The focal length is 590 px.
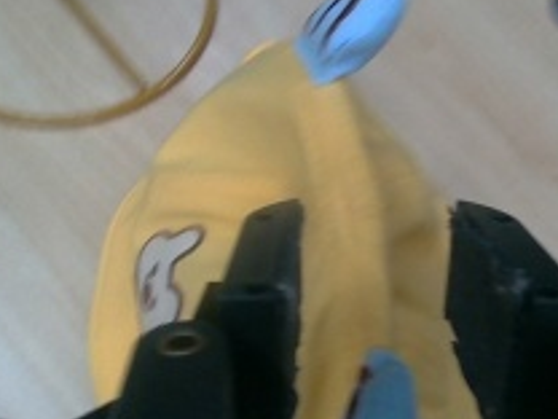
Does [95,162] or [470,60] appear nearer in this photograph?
[95,162]

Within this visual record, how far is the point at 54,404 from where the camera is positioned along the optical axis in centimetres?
24.9

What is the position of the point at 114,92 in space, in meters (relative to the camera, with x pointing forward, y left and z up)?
(0.305, 0.083, 0.059)

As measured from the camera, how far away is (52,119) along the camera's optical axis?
29.7 cm

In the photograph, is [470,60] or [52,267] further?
[470,60]

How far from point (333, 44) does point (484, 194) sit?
0.165 m

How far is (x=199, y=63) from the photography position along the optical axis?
1.032ft

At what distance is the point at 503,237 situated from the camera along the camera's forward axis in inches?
3.45

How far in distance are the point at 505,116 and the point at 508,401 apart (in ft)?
0.880

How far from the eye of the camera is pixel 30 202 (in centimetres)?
28.1

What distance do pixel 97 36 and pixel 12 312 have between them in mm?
149

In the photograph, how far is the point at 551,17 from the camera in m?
0.342

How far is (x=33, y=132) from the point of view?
0.294 meters

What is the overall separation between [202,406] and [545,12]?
0.358m

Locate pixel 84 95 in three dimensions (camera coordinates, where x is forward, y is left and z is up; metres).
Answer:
(0.303, 0.098, 0.058)

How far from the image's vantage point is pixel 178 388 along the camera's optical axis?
0.206 ft

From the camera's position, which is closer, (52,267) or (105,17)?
(52,267)
